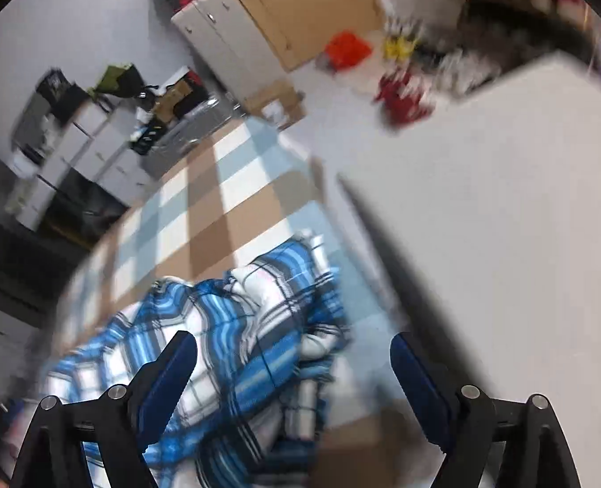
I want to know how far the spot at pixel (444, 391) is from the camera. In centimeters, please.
Roughly 6.6 centimeters
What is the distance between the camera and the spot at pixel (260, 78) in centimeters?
Roughly 106.1 centimeters
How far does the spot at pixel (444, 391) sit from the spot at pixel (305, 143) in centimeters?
Roughly 101.0 centimeters
